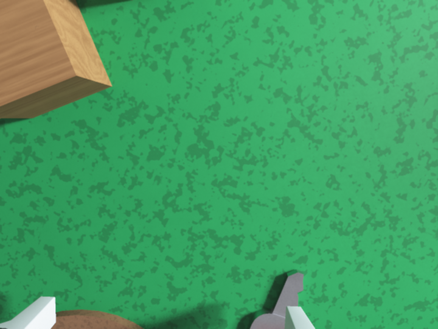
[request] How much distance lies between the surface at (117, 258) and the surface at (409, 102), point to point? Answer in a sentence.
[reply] The segment joining the surface at (117, 258) and the surface at (409, 102) has a length of 132mm.
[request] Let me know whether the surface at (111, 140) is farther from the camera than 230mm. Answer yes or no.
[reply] No.
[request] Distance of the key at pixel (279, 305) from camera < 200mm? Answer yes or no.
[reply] Yes.
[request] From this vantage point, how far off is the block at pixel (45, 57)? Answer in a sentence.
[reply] The block at pixel (45, 57) has a depth from the camera of 90mm.
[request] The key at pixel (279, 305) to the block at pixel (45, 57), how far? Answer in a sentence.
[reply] The key at pixel (279, 305) and the block at pixel (45, 57) are 122mm apart.
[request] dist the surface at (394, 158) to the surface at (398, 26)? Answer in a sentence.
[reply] The Euclidean distance from the surface at (394, 158) to the surface at (398, 26) measures 50mm.
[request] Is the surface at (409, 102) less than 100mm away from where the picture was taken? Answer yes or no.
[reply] No.
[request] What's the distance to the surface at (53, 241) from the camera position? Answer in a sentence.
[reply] The range from the camera to the surface at (53, 241) is 132mm.
